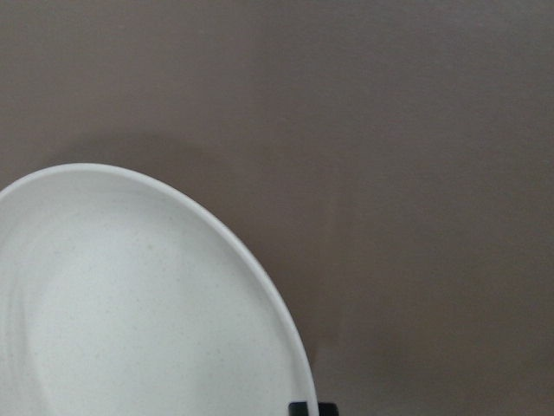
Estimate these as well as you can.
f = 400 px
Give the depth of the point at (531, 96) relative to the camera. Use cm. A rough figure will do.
15 centimeters from the camera.
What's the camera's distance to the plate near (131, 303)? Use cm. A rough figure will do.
About 19 centimeters.
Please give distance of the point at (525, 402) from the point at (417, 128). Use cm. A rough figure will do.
About 12 centimeters, straight-line.
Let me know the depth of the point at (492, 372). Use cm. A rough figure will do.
Roughly 16 centimeters.
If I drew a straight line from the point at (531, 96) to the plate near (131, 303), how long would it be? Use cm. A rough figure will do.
~19 centimeters
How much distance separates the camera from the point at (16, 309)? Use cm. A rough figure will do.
21 centimeters, roughly.
